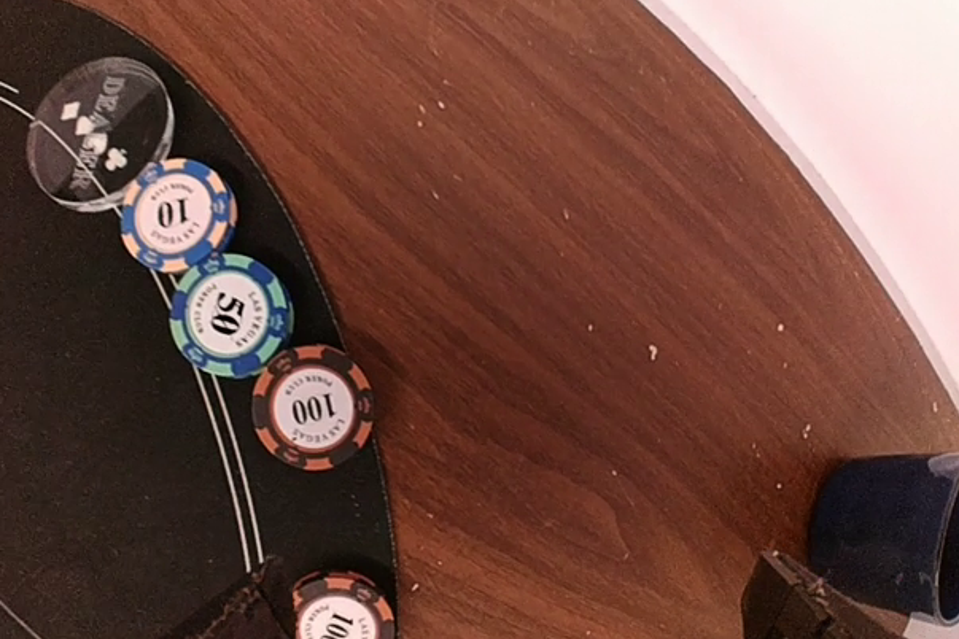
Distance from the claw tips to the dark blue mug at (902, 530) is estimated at 8.3 inches.
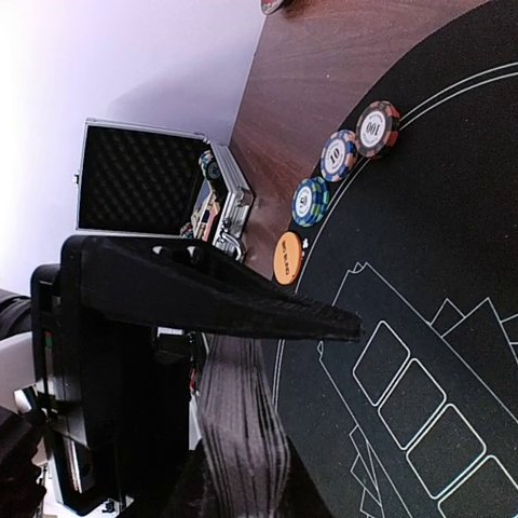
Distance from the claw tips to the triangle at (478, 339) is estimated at 4.8 inches.
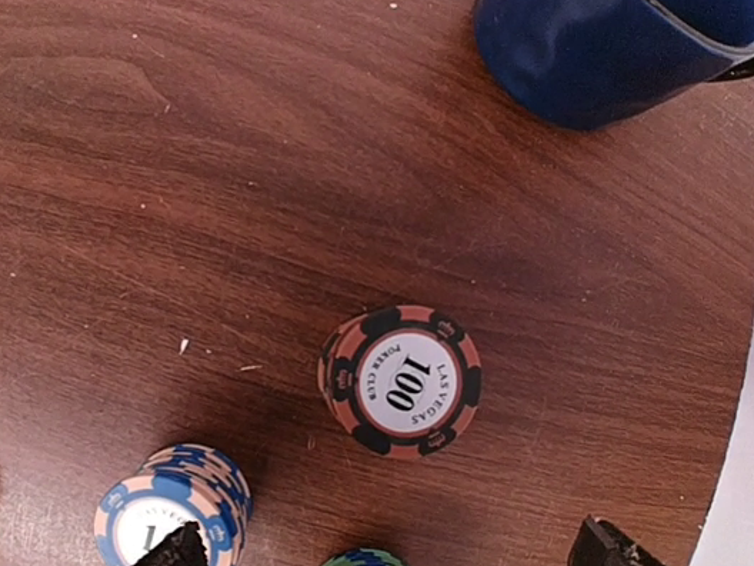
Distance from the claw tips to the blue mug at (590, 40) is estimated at 5.8 inches.
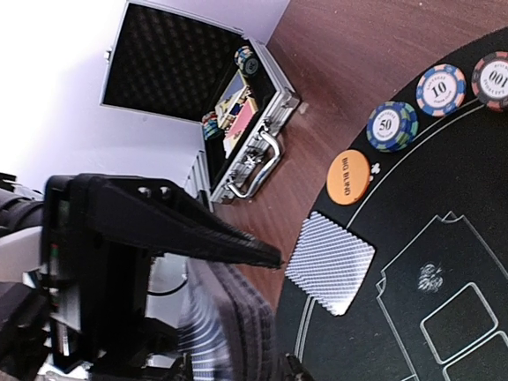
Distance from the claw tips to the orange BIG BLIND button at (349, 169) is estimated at 7.9 inches.
